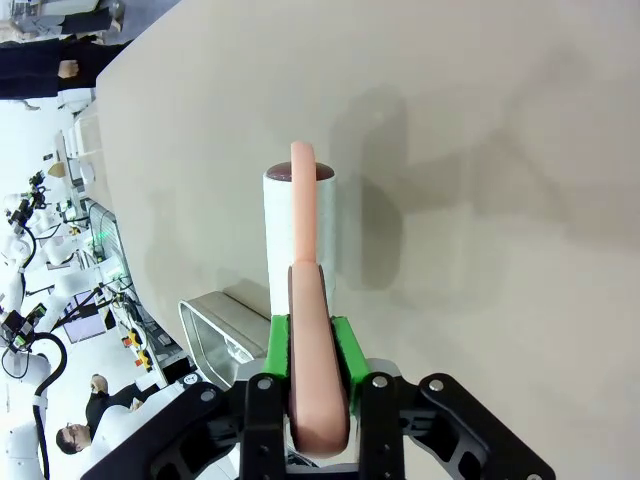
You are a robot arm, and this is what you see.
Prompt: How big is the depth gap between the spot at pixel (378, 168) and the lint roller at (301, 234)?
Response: The spot at pixel (378, 168) is farther from the camera than the lint roller at (301, 234) by 5.0cm.

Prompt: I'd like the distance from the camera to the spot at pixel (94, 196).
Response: The picture puts the spot at pixel (94, 196) at a depth of 189.6cm.

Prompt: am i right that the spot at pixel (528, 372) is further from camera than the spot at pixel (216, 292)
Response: no

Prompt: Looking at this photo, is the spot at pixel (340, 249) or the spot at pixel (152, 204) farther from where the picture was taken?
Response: Of the spot at pixel (340, 249) and the spot at pixel (152, 204), the one sitting further away is the spot at pixel (152, 204).

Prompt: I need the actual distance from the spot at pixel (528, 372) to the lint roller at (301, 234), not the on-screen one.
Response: From the spot at pixel (528, 372) to the lint roller at (301, 234) it is 16.2cm.

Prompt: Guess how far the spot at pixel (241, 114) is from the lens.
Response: The depth at the spot at pixel (241, 114) is 31.2cm.

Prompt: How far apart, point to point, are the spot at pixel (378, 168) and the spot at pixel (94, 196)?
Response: Taking depth into account, the spot at pixel (378, 168) and the spot at pixel (94, 196) are 220.5cm apart.

